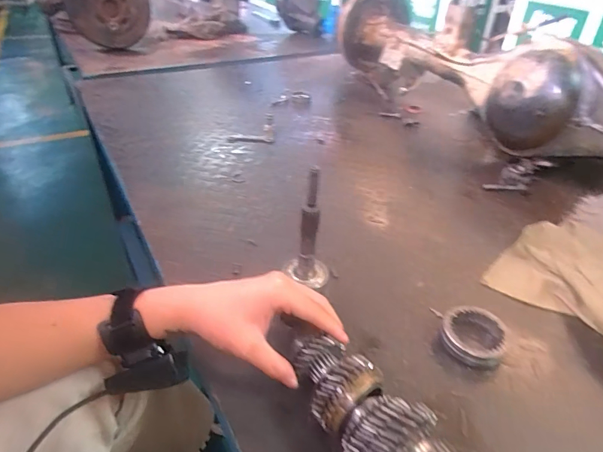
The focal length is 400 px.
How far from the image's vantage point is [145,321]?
14.12 inches

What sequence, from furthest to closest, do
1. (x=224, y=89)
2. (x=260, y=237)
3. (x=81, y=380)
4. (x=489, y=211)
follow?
1. (x=224, y=89)
2. (x=489, y=211)
3. (x=260, y=237)
4. (x=81, y=380)

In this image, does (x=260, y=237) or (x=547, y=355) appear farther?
(x=260, y=237)

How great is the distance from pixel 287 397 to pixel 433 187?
510mm

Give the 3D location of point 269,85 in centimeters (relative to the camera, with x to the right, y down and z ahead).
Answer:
(-9.2, -40.9, 117.6)

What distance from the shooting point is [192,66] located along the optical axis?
1.272 meters

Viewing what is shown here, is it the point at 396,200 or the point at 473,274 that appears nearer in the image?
the point at 473,274

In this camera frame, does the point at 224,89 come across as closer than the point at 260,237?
No

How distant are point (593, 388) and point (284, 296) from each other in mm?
343

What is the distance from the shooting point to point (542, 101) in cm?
66.7

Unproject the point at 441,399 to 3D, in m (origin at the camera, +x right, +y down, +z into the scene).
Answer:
(0.139, 0.171, 0.390)

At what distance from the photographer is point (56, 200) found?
2.022m

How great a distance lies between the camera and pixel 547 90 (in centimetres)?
65.1

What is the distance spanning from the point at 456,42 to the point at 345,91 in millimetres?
346

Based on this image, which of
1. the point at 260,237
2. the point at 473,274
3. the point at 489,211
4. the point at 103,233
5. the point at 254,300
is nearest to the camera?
the point at 254,300

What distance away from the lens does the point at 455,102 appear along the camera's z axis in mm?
1069

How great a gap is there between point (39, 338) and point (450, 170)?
2.395 ft

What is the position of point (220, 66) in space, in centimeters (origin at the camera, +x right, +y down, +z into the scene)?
(-25.2, -49.7, 126.1)

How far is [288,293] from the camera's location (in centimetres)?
34.3

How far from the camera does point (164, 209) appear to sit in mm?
633

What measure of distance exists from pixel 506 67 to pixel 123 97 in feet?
2.951

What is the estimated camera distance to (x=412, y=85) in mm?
1120

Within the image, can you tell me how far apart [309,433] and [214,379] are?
10.5cm
